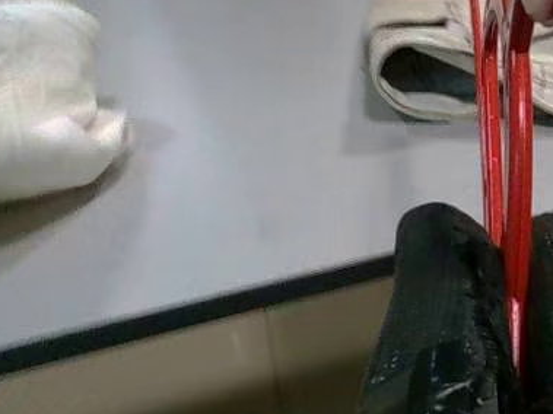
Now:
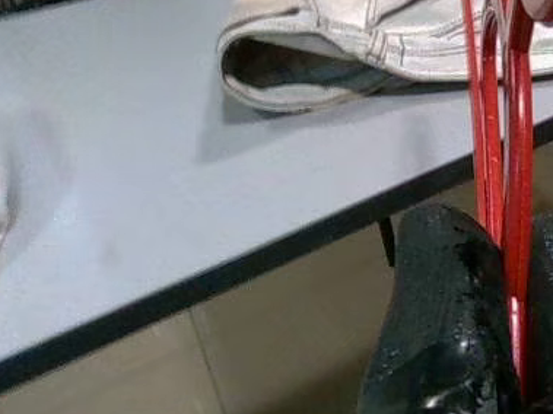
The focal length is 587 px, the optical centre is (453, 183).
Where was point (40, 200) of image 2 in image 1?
[200, 160]
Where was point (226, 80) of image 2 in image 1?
[380, 82]
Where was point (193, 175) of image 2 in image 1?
[336, 165]
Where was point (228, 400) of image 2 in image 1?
[279, 353]
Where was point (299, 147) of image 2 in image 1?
[435, 159]
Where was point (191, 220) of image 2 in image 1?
[335, 211]
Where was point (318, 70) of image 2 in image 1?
[458, 84]
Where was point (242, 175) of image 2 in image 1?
[381, 176]
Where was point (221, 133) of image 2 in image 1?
[362, 127]
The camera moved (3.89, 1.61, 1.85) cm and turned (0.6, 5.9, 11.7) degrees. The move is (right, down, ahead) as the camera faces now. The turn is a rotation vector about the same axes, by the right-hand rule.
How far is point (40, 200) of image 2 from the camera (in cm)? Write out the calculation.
Same point in image 1: (200, 160)
Lens distortion: too large to triangulate
Depth by eye ~ 32.1 cm
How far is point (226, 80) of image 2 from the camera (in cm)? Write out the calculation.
Same point in image 1: (380, 82)
Lens distortion: small
Corrected for the turn = (380, 82) rotated by (-0.6, -5.9, -11.7) degrees = (299, 110)
Disparity in x = 299 - 226 = 73 px
Pixels from centre = 299 - 453 = -154 px
Depth = (focal length * move right - pixels from centre * move ahead) / disparity = (587 * 3.89 - (-154) * 1.85) / 73 = (2283.43 - (-284.9)) / 73 = 2568.33 / 73 = 35.2 cm
